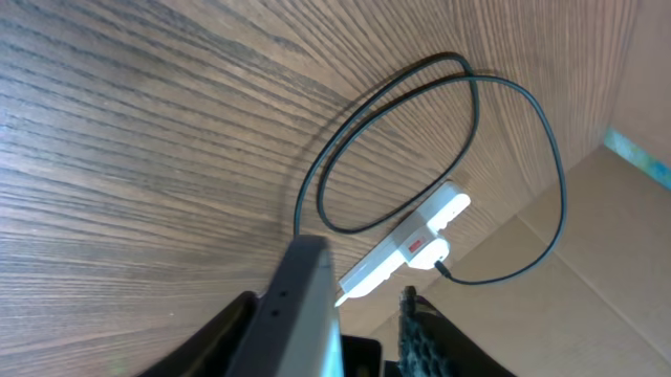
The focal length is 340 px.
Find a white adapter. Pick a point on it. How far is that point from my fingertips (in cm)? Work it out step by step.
Where the fingertips would meet: at (333, 309), depth ≈ 9.5 cm
White adapter: at (415, 245), depth ≈ 40.4 cm
Ahead = object depth - fingertip depth = 40.4 - 9.5 = 30.9 cm
Right of the fingertips ≈ 9.5 cm
Down from the fingertips ≈ 3.3 cm
Total distance = √(ahead² + right² + down²) = √(30.9² + 9.5² + 3.3²) = 32.5 cm
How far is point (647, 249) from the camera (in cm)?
59.8
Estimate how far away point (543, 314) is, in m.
0.66
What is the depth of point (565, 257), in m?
0.66
